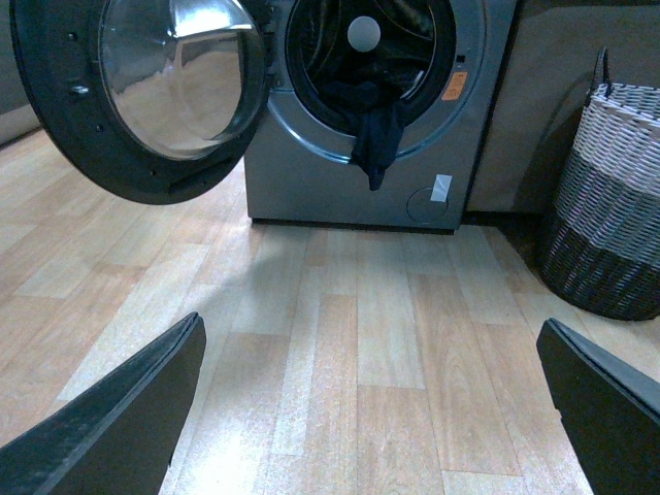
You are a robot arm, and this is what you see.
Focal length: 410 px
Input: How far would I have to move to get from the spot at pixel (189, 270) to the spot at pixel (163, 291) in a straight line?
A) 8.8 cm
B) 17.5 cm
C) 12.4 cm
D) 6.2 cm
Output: A)
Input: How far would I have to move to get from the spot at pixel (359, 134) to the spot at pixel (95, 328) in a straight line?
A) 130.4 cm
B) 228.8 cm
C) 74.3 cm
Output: C)
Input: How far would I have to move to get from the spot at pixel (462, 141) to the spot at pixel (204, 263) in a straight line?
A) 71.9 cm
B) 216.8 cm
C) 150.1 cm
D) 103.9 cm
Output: A)
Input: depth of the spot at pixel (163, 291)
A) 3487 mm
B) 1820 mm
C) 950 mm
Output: C)
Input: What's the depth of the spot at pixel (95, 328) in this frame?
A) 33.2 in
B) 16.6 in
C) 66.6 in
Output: A)
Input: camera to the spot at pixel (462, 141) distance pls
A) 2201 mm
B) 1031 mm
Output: B)
